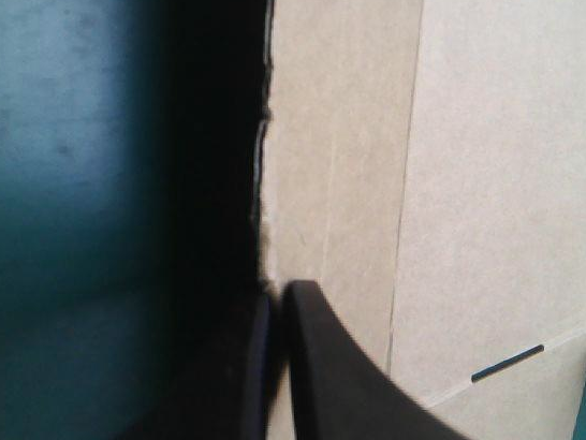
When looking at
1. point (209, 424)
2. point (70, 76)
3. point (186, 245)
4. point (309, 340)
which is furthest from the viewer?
point (186, 245)

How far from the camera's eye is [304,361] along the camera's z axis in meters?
0.09

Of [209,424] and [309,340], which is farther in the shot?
[309,340]

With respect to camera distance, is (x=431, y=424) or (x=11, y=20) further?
(x=11, y=20)

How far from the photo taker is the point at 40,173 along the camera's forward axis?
0.379ft

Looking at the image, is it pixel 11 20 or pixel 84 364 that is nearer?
pixel 11 20

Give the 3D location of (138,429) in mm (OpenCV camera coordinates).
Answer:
(-19, 26, 67)

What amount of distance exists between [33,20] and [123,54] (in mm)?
20

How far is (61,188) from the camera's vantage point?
0.12m

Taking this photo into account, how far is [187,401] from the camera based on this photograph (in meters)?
0.07

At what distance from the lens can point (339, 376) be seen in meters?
0.08

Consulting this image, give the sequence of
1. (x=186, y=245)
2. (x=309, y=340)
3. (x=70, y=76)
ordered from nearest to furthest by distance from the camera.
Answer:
(x=309, y=340), (x=70, y=76), (x=186, y=245)

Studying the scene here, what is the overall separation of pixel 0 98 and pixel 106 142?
24mm

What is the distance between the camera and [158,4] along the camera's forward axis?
0.12m

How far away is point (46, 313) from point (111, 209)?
0.091 feet

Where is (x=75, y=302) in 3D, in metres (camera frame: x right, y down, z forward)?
(-0.052, 0.019, 0.127)

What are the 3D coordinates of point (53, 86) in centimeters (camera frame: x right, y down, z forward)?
(-5.2, -2.9, 11.2)

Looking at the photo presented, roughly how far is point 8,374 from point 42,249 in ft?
0.10

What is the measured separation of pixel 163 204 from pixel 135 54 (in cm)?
3.7

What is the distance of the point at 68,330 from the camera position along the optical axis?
0.13 m

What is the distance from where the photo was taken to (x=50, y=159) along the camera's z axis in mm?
116

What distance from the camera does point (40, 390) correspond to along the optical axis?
0.13 metres
